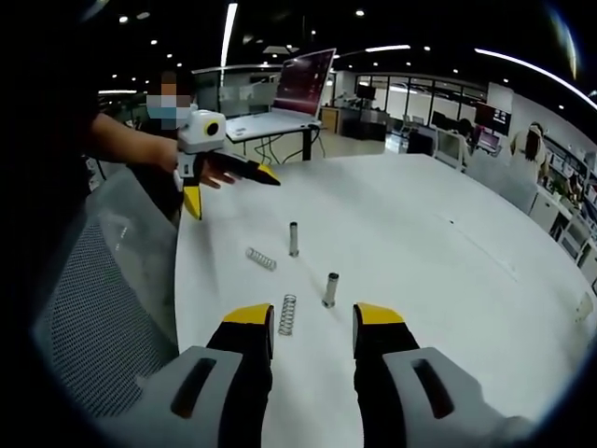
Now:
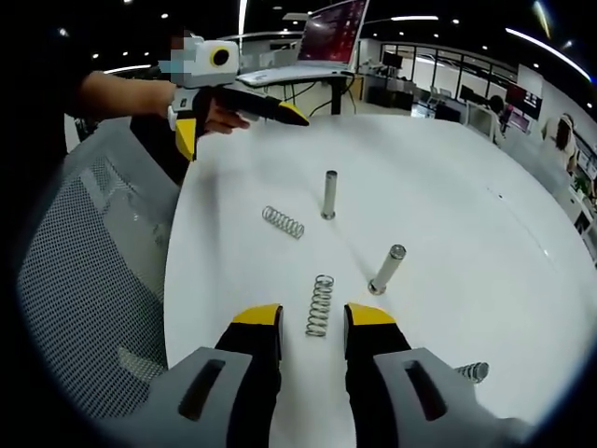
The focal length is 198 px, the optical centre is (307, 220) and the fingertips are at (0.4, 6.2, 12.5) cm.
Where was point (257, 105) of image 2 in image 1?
[241, 168]
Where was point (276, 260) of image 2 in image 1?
[257, 286]
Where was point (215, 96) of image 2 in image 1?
[207, 158]
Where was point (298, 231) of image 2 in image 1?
[272, 266]
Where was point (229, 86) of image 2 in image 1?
[219, 150]
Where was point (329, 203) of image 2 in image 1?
[294, 245]
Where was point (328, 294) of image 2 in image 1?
[293, 307]
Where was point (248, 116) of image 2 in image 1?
[233, 175]
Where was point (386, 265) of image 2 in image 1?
[329, 286]
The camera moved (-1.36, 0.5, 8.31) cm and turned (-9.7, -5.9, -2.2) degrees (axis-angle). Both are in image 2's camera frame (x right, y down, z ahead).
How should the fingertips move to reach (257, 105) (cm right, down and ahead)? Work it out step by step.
Match in image 1: (241, 168)
Lens distortion: too large to triangulate
Estimated depth ≈ 21.2 cm
Right of the camera ≈ -6.1 cm
Down from the camera ≈ -14.2 cm
Offset = (right, down, depth) - fingertips = (-6.1, -14.2, 21.2) - (0.4, 6.2, 12.5) = (-6.5, -20.4, 8.7) cm
Between the fingers? no
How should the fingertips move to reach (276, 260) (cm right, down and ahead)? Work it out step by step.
Match in image 1: (257, 286)
Lens distortion: too large to triangulate
Estimated depth ≈ 18.6 cm
Right of the camera = (x - centre x) · depth / focal length = (276 - 307) · 18.6 / 198 = -2.9 cm
Down from the camera = (y - centre y) · depth / focal length = (260 - 220) · 18.6 / 198 = 3.8 cm
Offset = (right, down, depth) - fingertips = (-2.9, 3.8, 18.6) - (0.4, 6.2, 12.5) = (-3.3, -2.4, 6.1) cm
Between the fingers? no
